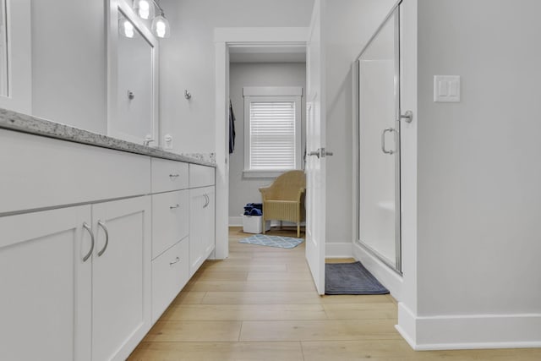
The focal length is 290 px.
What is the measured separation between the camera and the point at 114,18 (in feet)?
5.99

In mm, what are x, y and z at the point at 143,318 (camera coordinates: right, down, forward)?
(-496, 538, 1114)

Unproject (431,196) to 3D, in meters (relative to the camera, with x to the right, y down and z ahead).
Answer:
(0.69, 0.07, 1.23)

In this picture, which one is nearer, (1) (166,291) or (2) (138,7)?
(1) (166,291)

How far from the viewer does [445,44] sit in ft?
4.03

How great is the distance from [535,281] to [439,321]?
1.50 ft

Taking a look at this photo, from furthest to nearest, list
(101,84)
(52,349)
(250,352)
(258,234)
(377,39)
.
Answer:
(258,234), (377,39), (101,84), (250,352), (52,349)

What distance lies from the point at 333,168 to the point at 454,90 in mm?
1433

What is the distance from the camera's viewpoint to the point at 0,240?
53 centimetres

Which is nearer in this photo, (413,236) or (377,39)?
(413,236)

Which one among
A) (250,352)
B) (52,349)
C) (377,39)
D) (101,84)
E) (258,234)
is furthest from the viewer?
(258,234)

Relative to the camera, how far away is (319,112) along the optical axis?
5.90ft

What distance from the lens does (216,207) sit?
8.35 ft

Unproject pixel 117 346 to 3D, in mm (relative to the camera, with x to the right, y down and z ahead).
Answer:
(-498, 537, 926)

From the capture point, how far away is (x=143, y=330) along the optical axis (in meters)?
1.10

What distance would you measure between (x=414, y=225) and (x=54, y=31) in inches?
74.4

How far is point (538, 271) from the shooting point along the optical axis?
124 centimetres

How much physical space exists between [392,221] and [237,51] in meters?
3.11

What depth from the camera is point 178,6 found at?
2.52 meters

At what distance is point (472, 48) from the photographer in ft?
4.04

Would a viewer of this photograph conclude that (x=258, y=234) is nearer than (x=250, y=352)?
No

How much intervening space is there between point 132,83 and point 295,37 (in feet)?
4.57

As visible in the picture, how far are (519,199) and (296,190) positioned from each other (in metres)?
2.82
